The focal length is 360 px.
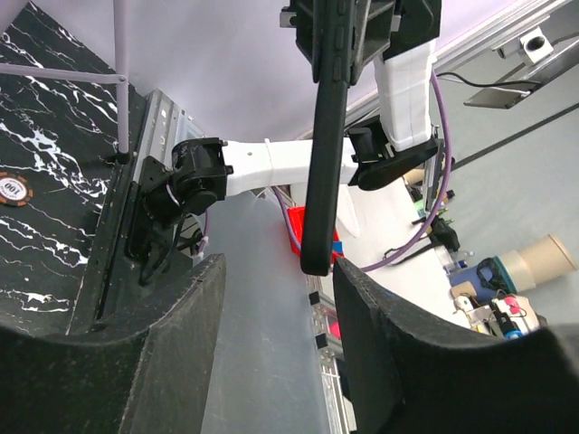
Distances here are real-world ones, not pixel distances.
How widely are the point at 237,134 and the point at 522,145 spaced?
262.1 centimetres

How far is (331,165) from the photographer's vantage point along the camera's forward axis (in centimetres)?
14.5

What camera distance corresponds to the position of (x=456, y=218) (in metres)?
2.62

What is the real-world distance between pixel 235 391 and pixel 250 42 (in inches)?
23.36

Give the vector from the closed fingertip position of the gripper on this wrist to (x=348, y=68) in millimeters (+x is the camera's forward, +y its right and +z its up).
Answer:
(1, 30, 83)

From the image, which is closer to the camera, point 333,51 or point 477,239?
point 333,51

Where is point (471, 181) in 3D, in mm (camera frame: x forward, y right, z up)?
(2692, 1445, 295)

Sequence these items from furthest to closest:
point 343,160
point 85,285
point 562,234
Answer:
point 562,234 > point 343,160 > point 85,285

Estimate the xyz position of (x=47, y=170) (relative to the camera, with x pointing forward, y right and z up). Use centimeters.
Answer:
(42.2, -28.3, 6.0)

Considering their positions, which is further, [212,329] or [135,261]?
[135,261]

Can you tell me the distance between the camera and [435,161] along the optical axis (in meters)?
0.70

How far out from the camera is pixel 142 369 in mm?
62

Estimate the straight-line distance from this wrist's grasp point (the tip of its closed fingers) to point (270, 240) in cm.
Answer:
67.5

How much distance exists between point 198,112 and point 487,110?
9.558ft

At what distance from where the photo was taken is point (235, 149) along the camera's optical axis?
485 millimetres

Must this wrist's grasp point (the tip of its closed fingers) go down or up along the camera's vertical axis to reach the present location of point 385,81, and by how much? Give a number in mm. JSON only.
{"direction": "up", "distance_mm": 172}

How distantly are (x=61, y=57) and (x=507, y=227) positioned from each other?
266.4 centimetres

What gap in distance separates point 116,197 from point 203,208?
124mm

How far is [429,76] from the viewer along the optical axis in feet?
1.29

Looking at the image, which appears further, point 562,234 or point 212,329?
point 562,234

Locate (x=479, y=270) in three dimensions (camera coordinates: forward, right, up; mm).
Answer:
(2149, 1199, -311)

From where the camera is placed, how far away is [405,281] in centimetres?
235.6

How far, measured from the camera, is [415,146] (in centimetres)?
49.9

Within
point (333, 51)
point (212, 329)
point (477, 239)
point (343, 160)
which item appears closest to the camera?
point (212, 329)

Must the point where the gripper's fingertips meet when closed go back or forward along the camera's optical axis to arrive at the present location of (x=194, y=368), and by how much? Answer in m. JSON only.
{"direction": "back", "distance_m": 0.049}

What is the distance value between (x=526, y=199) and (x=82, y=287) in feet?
9.16

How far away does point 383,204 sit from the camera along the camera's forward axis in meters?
2.71
